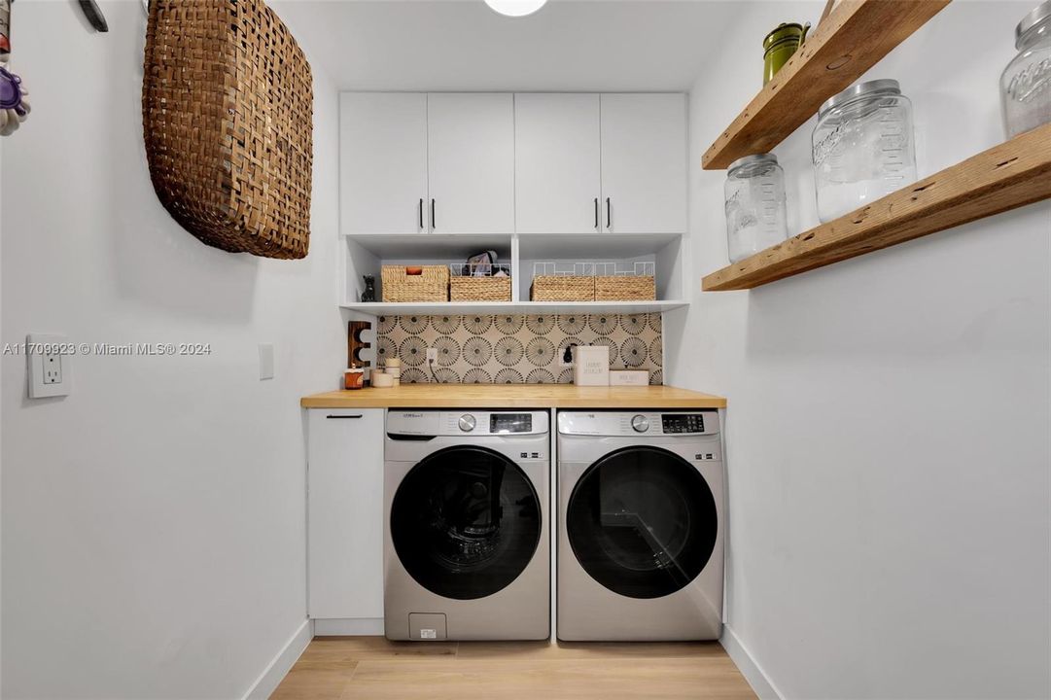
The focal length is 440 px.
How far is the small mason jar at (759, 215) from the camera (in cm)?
132.7
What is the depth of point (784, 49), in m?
1.19
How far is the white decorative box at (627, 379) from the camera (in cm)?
244.3
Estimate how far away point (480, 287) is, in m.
2.23
